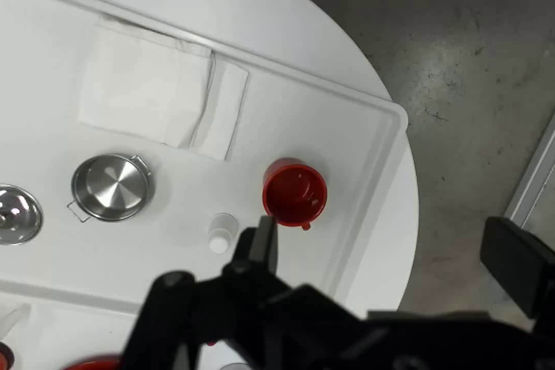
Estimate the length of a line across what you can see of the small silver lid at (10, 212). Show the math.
True size: about 8.9 cm
Edge pixels: (10, 185), (10, 244)
Apparent size = 244 - 185 = 59 px
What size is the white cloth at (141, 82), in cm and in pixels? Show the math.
True size: about 16.1 cm
Edge pixels: (86, 68), (205, 99)
Apparent size = sqrt((205 - 86)^2 + (99 - 68)^2) = 123 px
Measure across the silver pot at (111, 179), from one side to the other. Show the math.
True size: about 9.8 cm
Edge pixels: (109, 154), (110, 221)
Apparent size = sqrt((110 - 109)^2 + (221 - 154)^2) = 67 px
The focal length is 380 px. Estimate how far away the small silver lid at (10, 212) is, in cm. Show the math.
Depth = focal length * true size / apparent size = 380 * 8.9 / 59 = 57.3 cm
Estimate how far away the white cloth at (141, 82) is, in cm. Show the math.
Depth = focal length * true size / apparent size = 380 * 16.1 / 123 = 49.7 cm
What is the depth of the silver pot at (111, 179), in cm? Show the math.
Depth = focal length * true size / apparent size = 380 * 9.8 / 67 = 55.6 cm
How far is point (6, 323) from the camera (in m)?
0.579
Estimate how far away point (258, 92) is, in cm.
55.1
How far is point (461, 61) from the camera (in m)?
1.394
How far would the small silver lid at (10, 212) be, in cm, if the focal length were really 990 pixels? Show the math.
Depth = focal length * true size / apparent size = 990 * 8.9 / 59 = 149.3 cm
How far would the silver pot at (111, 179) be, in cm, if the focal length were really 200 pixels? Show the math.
Depth = focal length * true size / apparent size = 200 * 9.8 / 67 = 29.3 cm
